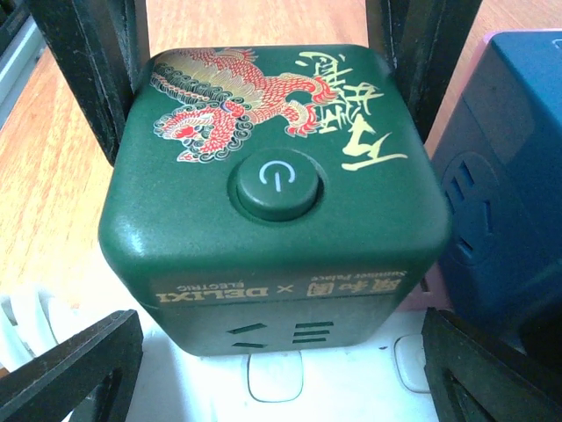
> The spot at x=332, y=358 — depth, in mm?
~100 mm
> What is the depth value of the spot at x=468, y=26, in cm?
~6.3 cm
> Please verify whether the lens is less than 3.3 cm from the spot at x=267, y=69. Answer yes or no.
no
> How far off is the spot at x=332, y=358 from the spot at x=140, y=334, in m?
~0.055 m
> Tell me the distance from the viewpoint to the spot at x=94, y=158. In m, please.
~0.185 m
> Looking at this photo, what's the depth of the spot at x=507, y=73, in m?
~0.075 m
